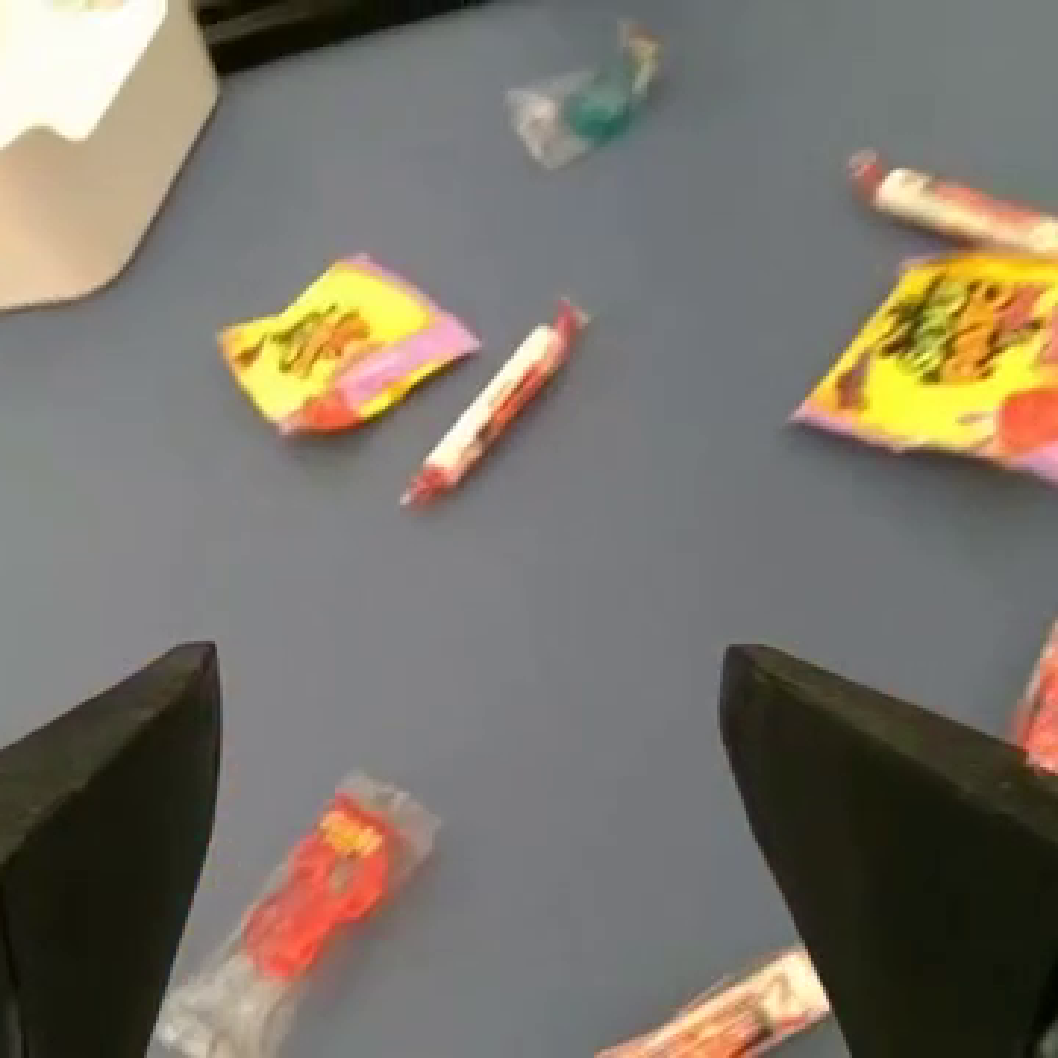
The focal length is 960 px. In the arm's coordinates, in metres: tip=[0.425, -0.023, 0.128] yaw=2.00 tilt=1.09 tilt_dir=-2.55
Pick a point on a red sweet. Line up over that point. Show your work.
Red sweet: pixel (324, 889)
Spot straight below the gripper: (625, 1003)
Error right in the image: about -0.068 m
Error up in the image: about 0.032 m
Image right, in the arm's axes = (cos(yaw), sin(yaw)) = (cos(2.00), sin(2.00)) = (-0.416, 0.909)
Image up, in the arm's axes = (-sin(yaw), cos(yaw)) = (-0.909, -0.416)
Move = error right * image right + error up * image up = -0.068 * (-0.416, 0.909) + 0.032 * (-0.909, -0.416) = (-0.001, -0.075) m
New position = tip + move = (0.425, -0.023) + (-0.001, -0.075) = (0.424, -0.098) m
Length of the move = sqrt((-0.001)^2 + (-0.075)^2) = 0.075 m
Lined up to begin with (within 0.02 m)? 0.075 >= 0.02, so no
